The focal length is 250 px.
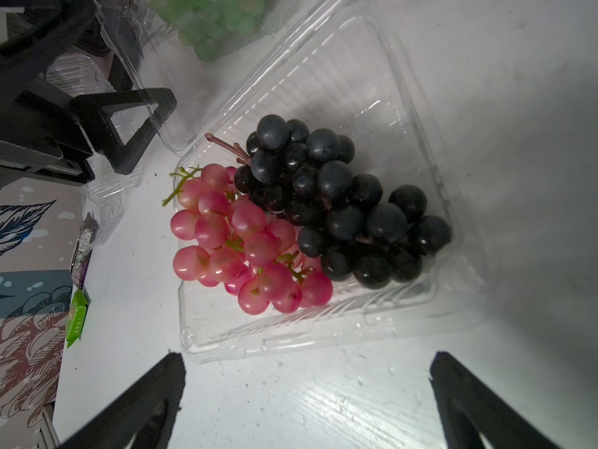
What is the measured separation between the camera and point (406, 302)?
13.6 centimetres

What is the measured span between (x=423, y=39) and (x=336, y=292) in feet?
0.493

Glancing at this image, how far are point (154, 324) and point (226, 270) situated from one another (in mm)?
230

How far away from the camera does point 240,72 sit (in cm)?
25.0

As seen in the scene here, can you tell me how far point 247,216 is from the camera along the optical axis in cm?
12.9

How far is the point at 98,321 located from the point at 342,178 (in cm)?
48.9

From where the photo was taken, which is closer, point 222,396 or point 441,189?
point 441,189

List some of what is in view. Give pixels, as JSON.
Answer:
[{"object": "clear container", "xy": [339, 77]}]

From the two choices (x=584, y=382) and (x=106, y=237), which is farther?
(x=106, y=237)

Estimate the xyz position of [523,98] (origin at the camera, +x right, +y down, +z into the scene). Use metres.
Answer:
(0.104, -0.054, 0.113)

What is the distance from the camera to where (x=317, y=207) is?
0.434ft

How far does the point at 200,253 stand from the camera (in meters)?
0.145

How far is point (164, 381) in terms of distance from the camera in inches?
3.35

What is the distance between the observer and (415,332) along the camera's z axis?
0.132 metres

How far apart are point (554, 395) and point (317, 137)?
14.5 cm

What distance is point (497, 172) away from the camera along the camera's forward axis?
0.116 m

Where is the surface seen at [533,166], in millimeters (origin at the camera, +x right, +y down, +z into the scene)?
(105, -24, 108)
